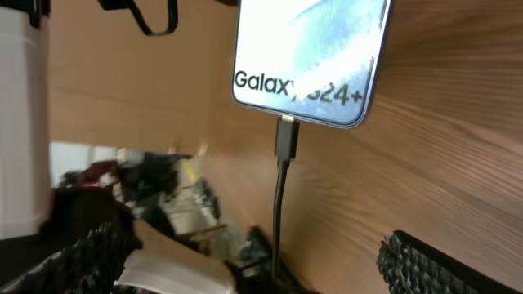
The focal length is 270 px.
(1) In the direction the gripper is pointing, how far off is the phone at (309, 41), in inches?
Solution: 2.0 in
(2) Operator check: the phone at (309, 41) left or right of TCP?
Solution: right
